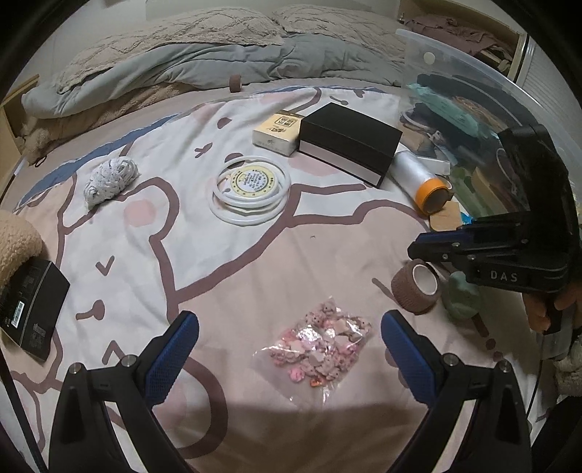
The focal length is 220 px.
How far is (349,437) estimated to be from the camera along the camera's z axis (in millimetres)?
108

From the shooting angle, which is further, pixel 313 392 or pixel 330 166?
pixel 330 166

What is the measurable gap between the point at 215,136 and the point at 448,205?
30.9 cm

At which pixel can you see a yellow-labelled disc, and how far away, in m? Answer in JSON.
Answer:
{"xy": [251, 189], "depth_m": 0.212}

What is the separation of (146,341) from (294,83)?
624mm

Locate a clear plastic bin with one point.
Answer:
(472, 90)

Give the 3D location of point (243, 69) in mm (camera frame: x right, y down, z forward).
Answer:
(-121, -469, 431)

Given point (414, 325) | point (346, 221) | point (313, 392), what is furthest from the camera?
point (346, 221)

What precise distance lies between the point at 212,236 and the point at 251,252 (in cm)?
4.1

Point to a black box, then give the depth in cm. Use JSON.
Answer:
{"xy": [349, 142], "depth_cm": 22.4}

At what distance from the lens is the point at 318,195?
0.228 meters

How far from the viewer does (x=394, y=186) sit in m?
0.252

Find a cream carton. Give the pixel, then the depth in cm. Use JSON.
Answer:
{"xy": [278, 132], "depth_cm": 24.5}

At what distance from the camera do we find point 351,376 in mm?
135

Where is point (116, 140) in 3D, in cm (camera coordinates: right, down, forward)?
(-32.7, -20.8, 29.0)

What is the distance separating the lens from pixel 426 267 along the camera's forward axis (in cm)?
16.4

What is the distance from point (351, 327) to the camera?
0.156 metres

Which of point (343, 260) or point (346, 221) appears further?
point (346, 221)

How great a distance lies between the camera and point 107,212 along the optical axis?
20.5cm

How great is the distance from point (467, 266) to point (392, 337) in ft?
0.276

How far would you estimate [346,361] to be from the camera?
0.141 meters
